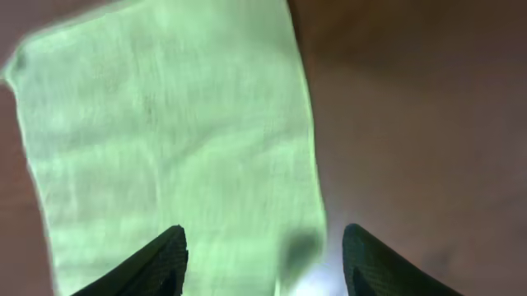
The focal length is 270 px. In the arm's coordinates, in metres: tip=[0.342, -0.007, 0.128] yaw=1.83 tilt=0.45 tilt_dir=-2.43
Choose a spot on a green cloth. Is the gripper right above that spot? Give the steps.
Green cloth: at (158, 85)
Going straight down, the gripper lands at: (294, 183)
Gap right in the image ~ -0.129 m
Gap up in the image ~ 0.088 m
Image right, in the arm's axes = (cos(yaw), sin(yaw)) = (cos(1.83), sin(1.83)) = (-0.256, 0.967)
Image up, in the arm's axes = (-sin(yaw), cos(yaw)) = (-0.967, -0.256)
Move = gap right * image right + gap up * image up = -0.129 * (-0.256, 0.967) + 0.088 * (-0.967, -0.256) = (-0.052, -0.147) m
Goal = tip + move = (0.342, -0.007) + (-0.052, -0.147) = (0.290, -0.154) m
Length of the move = sqrt((-0.052)**2 + (-0.147)**2) = 0.156 m
Lined up (within 0.02 m)? 0.156 >= 0.02, so no
